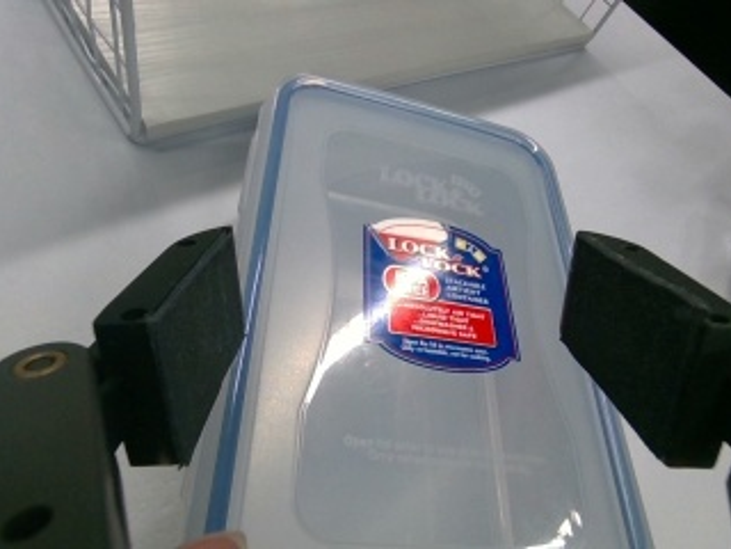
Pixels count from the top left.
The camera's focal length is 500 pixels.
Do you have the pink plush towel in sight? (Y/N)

N

Looking at this photo, what's the depth of the surface at column 26, row 21?

In camera coordinates, the surface at column 26, row 21 has a depth of 10.0 inches.

How do the surface at column 645, row 46 and the surface at column 172, row 449 compare, which is closer to the camera?

Measured from the camera, the closer of the surface at column 645, row 46 and the surface at column 172, row 449 is the surface at column 172, row 449.

Find the basket. Give the pixel, then the depth in inches.

column 231, row 56, 10.8 inches

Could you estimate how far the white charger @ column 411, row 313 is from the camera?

I don't see a white charger.

